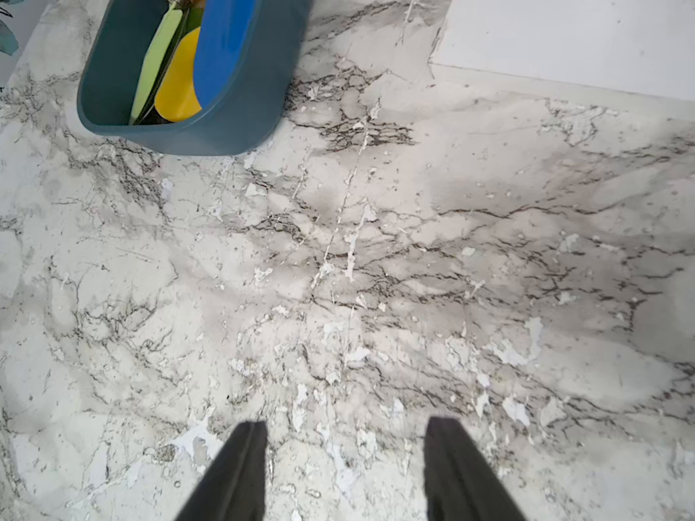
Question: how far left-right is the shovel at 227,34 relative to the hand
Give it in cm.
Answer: 7.4cm to the left.

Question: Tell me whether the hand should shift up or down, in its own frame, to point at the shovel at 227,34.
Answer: Up.

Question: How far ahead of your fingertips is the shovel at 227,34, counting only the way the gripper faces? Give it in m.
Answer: 0.248m.

